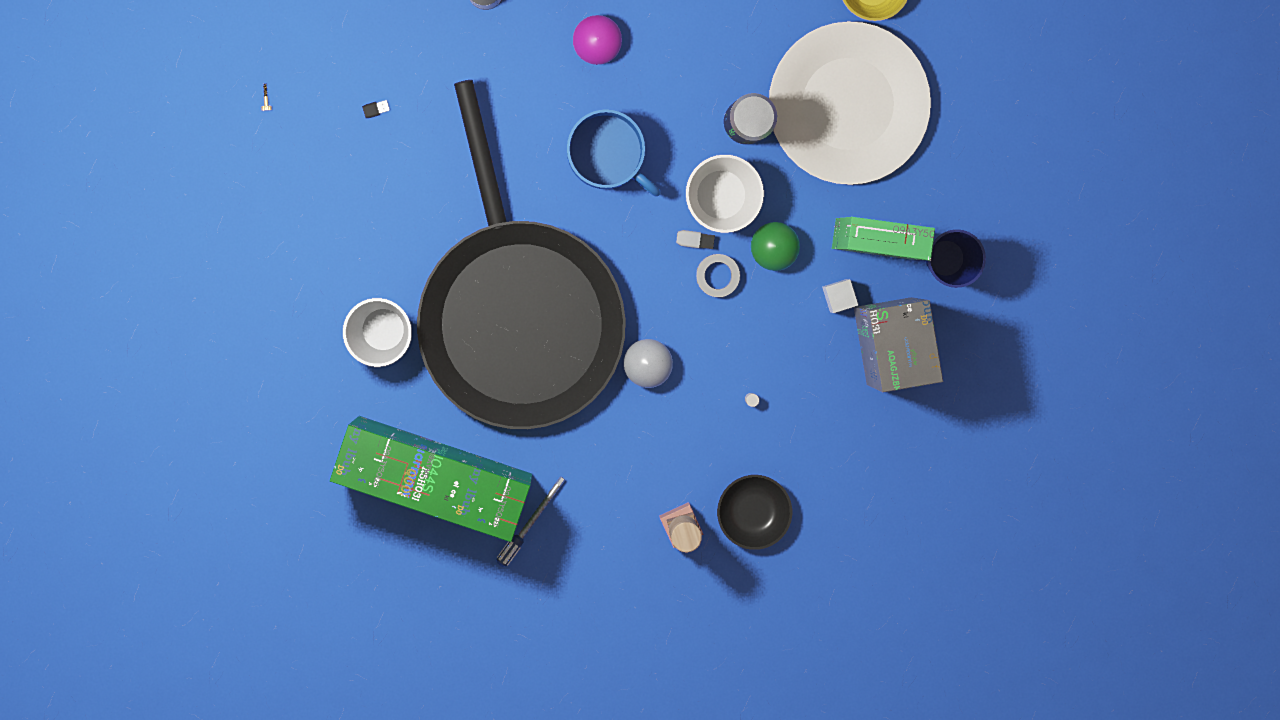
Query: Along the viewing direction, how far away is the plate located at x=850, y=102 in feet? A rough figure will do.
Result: About 11 feet
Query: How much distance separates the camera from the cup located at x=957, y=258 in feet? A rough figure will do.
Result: About 11 feet
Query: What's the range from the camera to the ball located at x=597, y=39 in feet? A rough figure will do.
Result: About 10 feet
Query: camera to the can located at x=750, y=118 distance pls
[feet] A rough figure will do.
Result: About 10 feet
